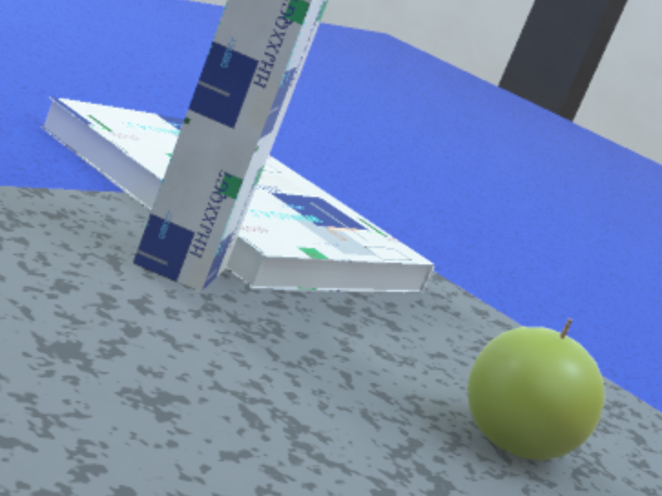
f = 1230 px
please estimate depth for the box @ (x=239, y=101)
a) 62.0 cm
b) 133.7 cm
c) 91.0 cm
a) 62.0 cm
Checking: how far is the book @ (x=278, y=221) from my camera right now?
a) 74.5 cm
b) 42.5 cm
c) 130.5 cm
d) 24.3 cm
a) 74.5 cm
Pixel (x=22, y=402) — depth?
a) 21.8 cm
b) 47.3 cm
b) 47.3 cm
Nearer to camera: pixel (x=186, y=175), or pixel (x=608, y=212)?
a) pixel (x=608, y=212)
b) pixel (x=186, y=175)
b) pixel (x=186, y=175)
Please give distance of the box @ (x=239, y=101) from pixel (x=464, y=436).
a) 37.8 cm
b) 134.8 cm
c) 20.0 cm
d) 71.3 cm
c) 20.0 cm
Can you tell how far pixel (x=192, y=250) is from the camera?
a) 120.8 cm
b) 227.4 cm
c) 427.8 cm
d) 64.2 cm
d) 64.2 cm
